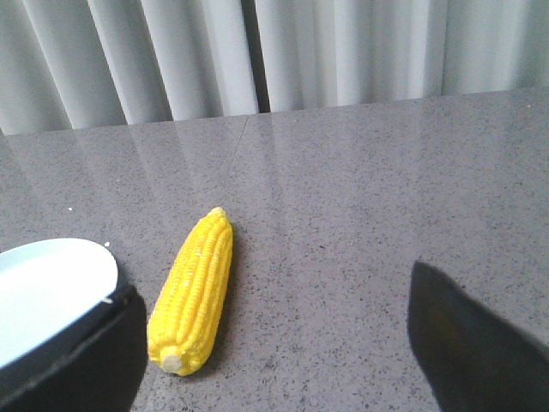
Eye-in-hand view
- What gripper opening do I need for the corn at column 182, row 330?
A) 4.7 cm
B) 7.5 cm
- A
